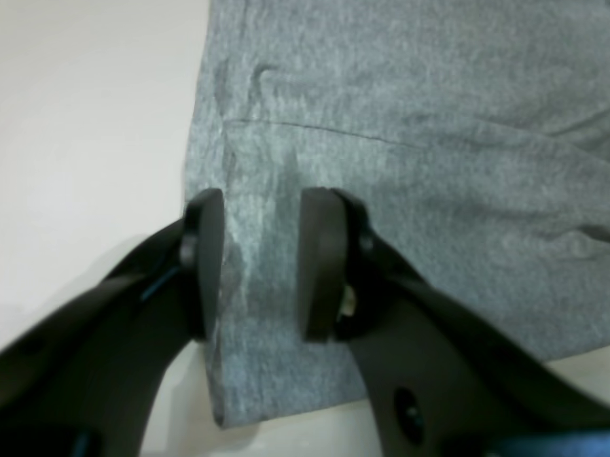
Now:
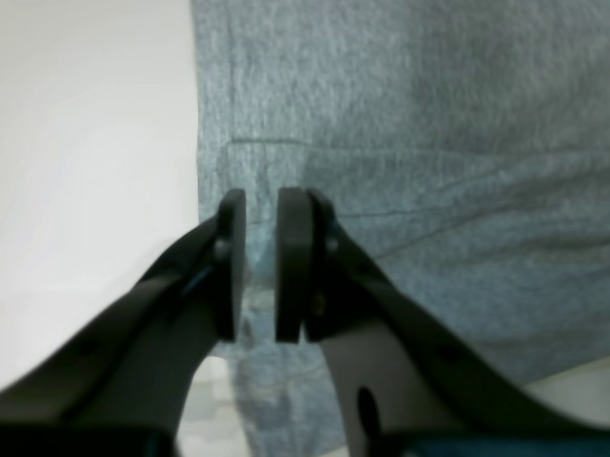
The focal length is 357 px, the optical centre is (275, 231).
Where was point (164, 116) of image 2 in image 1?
[35, 70]
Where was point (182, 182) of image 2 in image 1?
[29, 144]
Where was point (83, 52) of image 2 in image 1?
out of view
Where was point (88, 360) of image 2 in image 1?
on the gripper
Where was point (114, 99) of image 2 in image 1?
out of view
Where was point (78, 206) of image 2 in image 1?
out of view
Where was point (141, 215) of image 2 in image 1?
out of view
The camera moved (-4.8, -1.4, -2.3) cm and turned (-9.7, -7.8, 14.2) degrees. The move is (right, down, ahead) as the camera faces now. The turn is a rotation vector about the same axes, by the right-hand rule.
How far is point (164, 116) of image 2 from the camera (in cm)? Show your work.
Same point in image 1: (35, 70)
Lens distortion: small
Corrected for the turn = (35, 70) rotated by (9.7, 7.8, -14.2) degrees = (47, 70)
Shift in x = 47 - 164 = -117 px
Pixels from centre = 47 - 275 = -228 px
Depth = (focal length * move right - pixels from centre * move ahead) / shift = (357 * (-4.8) - (-228) * (-2.3)) / (-117) = (-1713.6 - 524.4) / (-117) = -2238 / (-117) = 19.1 cm
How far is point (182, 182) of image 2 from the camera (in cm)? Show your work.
Same point in image 1: (29, 144)
Lens distortion: small
Corrected for the turn = (29, 144) rotated by (9.7, 7.8, -14.2) degrees = (67, 144)
Shift in x = 67 - 182 = -115 px
Pixels from centre = 67 - 275 = -208 px
Depth = (focal length * move right - pixels from centre * move ahead) / shift = (357 * (-4.8) - (-208) * (-2.3)) / (-115) = (-1713.6 - 478.4) / (-115) = -2192 / (-115) = 19.1 cm
